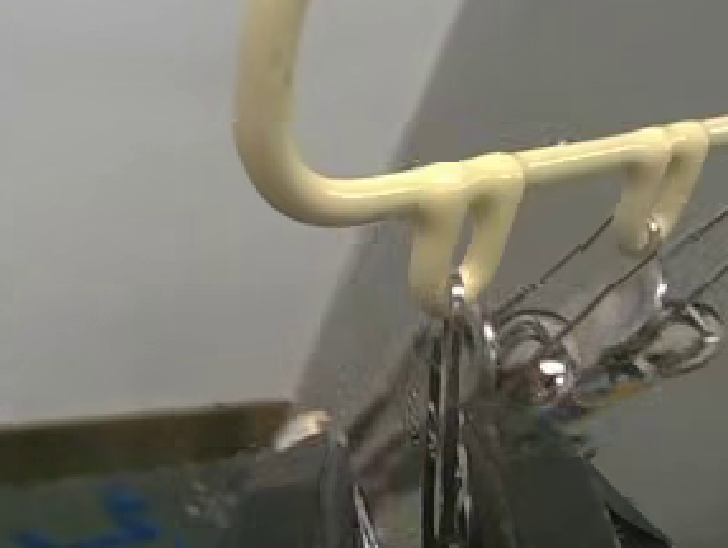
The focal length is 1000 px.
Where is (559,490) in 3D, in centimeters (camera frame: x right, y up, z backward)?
(1.6, -1.7, -7.9)

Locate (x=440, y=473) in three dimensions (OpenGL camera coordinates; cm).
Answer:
(0.8, -2.0, -10.1)

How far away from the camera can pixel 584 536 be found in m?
0.073

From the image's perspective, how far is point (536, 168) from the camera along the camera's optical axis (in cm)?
11.5

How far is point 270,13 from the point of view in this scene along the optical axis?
8.1cm

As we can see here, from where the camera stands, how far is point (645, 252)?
142 mm

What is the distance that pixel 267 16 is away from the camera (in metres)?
0.081

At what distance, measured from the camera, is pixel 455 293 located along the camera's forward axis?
0.365 feet

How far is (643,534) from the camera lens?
7.7 centimetres

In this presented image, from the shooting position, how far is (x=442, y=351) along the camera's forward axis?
111 mm

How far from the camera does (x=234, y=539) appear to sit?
8.1 cm

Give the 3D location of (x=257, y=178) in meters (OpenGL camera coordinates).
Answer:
(-0.011, 0.009, -0.102)
